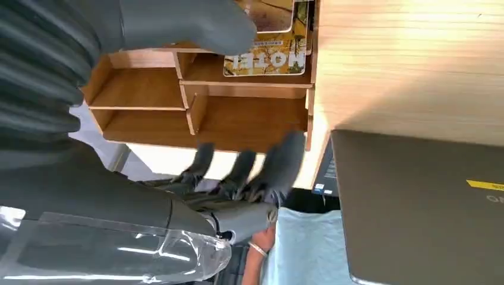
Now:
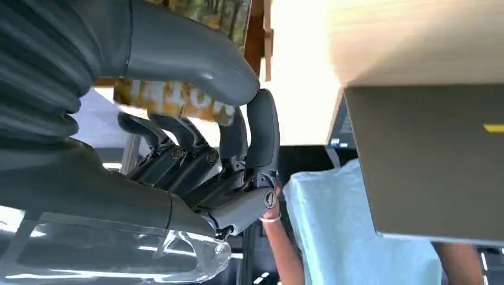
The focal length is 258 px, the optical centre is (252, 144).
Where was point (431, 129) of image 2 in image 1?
[415, 179]
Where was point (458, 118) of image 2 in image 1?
[442, 172]
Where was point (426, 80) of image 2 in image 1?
[412, 133]
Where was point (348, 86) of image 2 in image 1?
[335, 129]
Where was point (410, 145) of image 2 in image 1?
[393, 192]
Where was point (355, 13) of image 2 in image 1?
[346, 56]
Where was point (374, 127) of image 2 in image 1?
[357, 171]
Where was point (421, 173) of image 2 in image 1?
[402, 221]
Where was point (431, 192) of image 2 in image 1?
[413, 242]
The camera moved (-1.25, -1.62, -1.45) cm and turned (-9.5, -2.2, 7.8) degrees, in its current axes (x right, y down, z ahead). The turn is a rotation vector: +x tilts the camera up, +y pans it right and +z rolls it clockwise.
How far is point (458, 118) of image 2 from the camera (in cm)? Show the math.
Same point in image 1: (442, 172)
Lens distortion: small
With the camera's turn undone = (442, 172) rotated by (9.5, 2.2, -7.8) degrees = (458, 102)
Shift in y = 102 − 118 = -16 px
Pixels from centre = 102 − 144 = -42 px
Depth = (focal length × move down − pixels from centre × move ahead) / shift = (258 × (-1.62) − (-42) × (-1.45)) / (-16) = (-417.96 − 60.9) / (-16) = -478.86 / (-16) = 29.9 cm
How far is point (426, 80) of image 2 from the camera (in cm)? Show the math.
Same point in image 1: (412, 133)
Lens distortion: small
With the camera's turn undone = (412, 133) rotated by (9.5, 2.2, -7.8) degrees = (425, 65)
Shift in y = 65 − 80 = -15 px
Pixels from centre = 65 − 144 = -79 px
Depth = (focal length × move down − pixels from centre × move ahead) / shift = (258 × (-1.62) − (-79) × (-1.45)) / (-15) = (-417.96 − 114.55) / (-15) = -532.51 / (-15) = 35.5 cm
